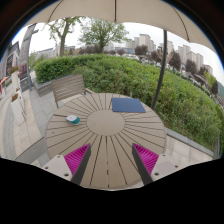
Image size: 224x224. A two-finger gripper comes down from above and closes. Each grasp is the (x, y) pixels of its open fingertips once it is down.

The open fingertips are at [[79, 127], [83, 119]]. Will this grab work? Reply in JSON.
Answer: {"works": false, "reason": "misses"}

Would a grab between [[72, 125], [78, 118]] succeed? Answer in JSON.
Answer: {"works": true}

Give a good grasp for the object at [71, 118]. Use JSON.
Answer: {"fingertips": [[67, 123], [81, 119]]}

